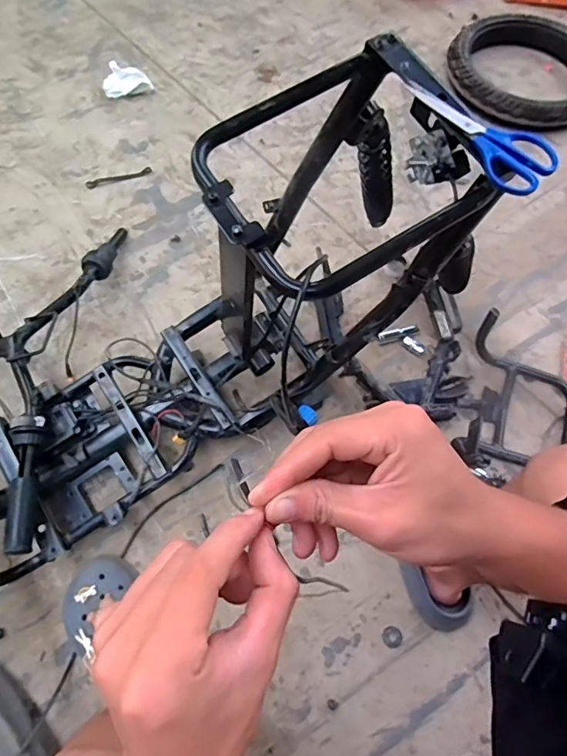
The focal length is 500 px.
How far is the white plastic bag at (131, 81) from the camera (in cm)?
115.9
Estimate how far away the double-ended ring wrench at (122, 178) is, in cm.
105.9
